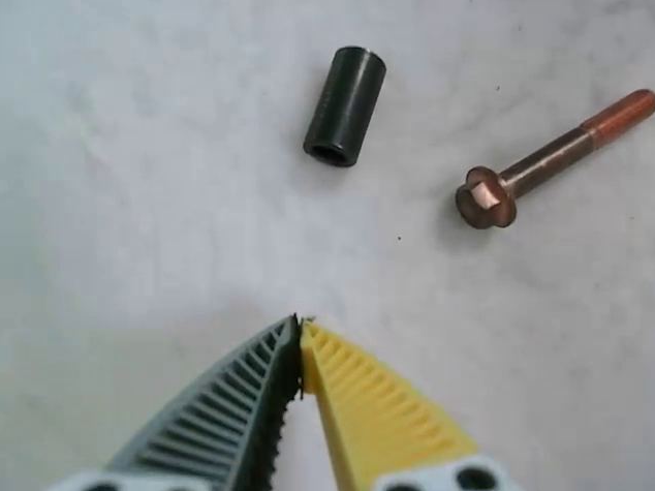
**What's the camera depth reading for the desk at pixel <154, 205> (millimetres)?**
Approx. 152 millimetres

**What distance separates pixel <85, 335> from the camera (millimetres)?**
Approx. 144 millimetres

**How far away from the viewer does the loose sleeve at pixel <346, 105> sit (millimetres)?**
Approx. 144 millimetres

